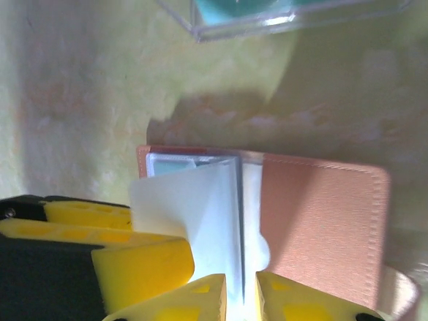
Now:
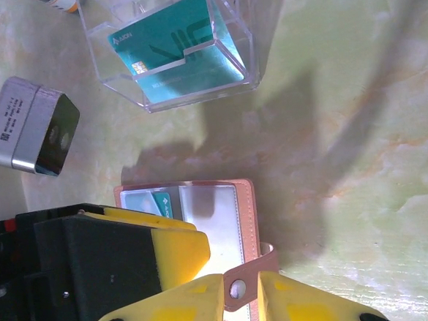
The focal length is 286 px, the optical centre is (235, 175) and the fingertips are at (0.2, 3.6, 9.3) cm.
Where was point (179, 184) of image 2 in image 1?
[238, 155]
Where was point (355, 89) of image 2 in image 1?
out of view
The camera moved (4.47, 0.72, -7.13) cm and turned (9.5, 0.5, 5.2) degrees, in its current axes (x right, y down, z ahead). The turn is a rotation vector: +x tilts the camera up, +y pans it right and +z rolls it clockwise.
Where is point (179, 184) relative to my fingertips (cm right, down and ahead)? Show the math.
Same point in image 1: (238, 155)
Lens distortion: small
Without the rotation = (238, 155) rotated by (-9.5, -0.5, -5.2) degrees = (236, 202)
Shift in x = 236 - 179 = 57 px
Pixels from centre = 236 - 235 = 1 px
Depth = (focal length × move right - pixels from centre × move ahead) / shift = (286 × 4.47 - 1 × (-7.13)) / 57 = (1278.42 - (-7.13)) / 57 = 1285.55 / 57 = 22.6 cm
Right of the camera = (x - centre x) × depth / focal length = (179 - 235) × 22.6 / 286 = -4.4 cm
Down from the camera = (y - centre y) × depth / focal length = (184 - 175) × 22.6 / 286 = 0.7 cm
Offset = (right, down, depth) - fingertips = (-4.4, 0.7, 22.6) - (0.2, 3.6, 9.3) = (-4.6, -2.9, 13.3) cm
Would the fingertips close on that exact spot? no
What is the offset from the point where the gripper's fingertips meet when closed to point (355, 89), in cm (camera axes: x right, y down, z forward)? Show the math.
Same point in image 1: out of view, so can't triangulate
Depth by eye ≈ 15.9 cm
Right of the camera = (x - centre x) × depth / focal length = (355 - 235) × 15.9 / 286 = 6.7 cm
Down from the camera = (y - centre y) × depth / focal length = (89 - 175) × 15.9 / 286 = -4.8 cm
Offset = (right, down, depth) - fingertips = (6.7, -4.8, 15.9) - (0.2, 3.6, 9.3) = (6.5, -8.4, 6.6) cm
Would the fingertips close on that exact spot? no
